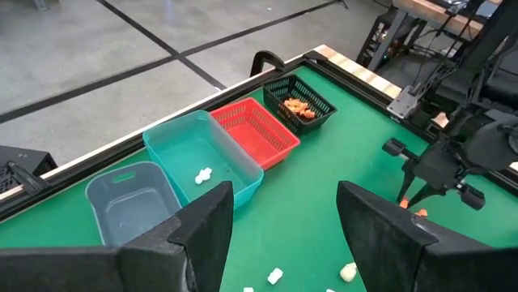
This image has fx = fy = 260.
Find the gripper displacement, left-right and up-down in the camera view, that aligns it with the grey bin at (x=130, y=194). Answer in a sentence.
In the plane at right angles to the fingers, the tool must move to align with the grey bin at (x=130, y=194) by 9 inches left and 6 inches down.
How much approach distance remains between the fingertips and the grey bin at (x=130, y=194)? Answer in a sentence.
Ignoring sideways offset, the grey bin at (x=130, y=194) is ahead of the fingertips along the gripper's pointing direction by 11 inches.
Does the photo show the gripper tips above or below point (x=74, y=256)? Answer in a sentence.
In the photo, the gripper tips are above point (x=74, y=256).
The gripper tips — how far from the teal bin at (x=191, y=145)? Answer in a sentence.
The separation between the fingertips and the teal bin at (x=191, y=145) measures 17 inches.
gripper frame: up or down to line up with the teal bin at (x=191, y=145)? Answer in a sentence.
In gripper coordinates, pointing straight at the teal bin at (x=191, y=145) requires the gripper to move down.
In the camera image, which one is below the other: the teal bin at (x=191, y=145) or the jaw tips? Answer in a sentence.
In the camera image, the jaw tips are below the teal bin at (x=191, y=145).
